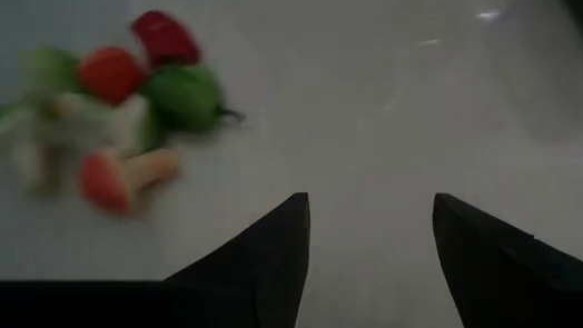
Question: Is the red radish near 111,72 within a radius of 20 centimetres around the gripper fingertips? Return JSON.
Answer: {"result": true}

